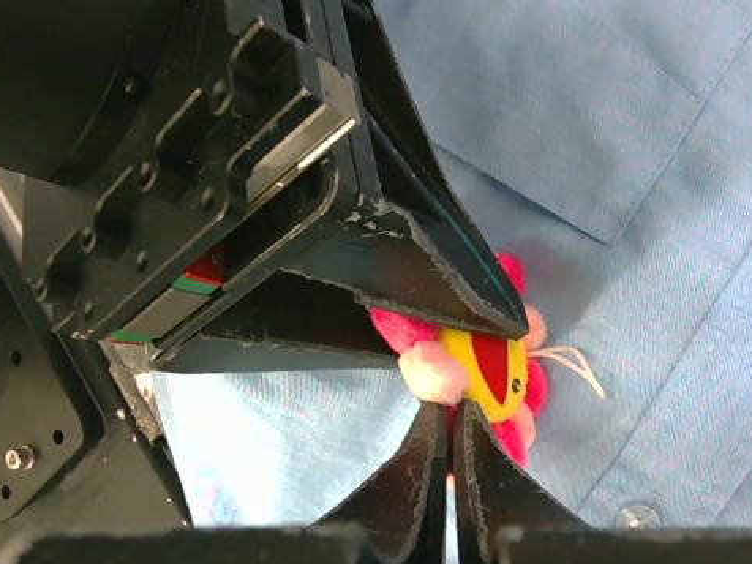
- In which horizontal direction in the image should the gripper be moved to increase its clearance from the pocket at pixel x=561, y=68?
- left
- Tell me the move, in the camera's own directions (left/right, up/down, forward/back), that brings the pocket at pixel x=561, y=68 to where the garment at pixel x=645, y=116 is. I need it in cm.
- right 2.2 centimetres, down 1.7 centimetres and back 1.0 centimetres
